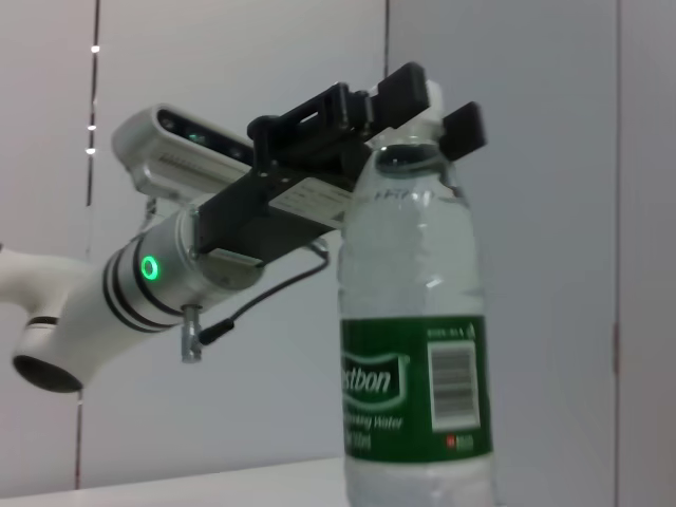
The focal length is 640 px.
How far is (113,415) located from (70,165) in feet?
1.016

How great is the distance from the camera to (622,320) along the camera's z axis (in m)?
0.589

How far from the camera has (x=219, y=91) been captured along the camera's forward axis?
851 millimetres

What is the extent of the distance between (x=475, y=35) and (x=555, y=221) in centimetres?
26.6

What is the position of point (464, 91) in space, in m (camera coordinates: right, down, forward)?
(0.147, -0.203, 0.794)

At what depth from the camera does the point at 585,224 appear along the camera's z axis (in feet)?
2.062

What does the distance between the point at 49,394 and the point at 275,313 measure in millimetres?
291

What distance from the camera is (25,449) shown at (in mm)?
760

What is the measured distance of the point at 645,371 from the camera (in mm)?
566

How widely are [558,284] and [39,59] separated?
2.111 feet

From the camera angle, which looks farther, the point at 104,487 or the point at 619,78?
the point at 104,487

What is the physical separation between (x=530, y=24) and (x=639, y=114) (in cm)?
18.5

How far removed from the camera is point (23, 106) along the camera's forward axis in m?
0.753

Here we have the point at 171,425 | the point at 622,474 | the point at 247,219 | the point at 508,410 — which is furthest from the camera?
the point at 171,425

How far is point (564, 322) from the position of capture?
648 mm

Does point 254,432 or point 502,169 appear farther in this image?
point 254,432

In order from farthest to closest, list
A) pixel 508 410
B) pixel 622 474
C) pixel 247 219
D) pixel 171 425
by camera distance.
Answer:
1. pixel 171 425
2. pixel 508 410
3. pixel 622 474
4. pixel 247 219

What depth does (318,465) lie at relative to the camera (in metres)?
0.864

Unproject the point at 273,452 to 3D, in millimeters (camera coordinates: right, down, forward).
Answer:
(-98, 268, 871)

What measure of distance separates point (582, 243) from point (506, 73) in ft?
0.737

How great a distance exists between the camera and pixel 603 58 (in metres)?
0.616

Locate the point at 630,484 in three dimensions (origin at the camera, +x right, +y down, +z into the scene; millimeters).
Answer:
(254, 205, 577)

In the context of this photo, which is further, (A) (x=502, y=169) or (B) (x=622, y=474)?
(A) (x=502, y=169)
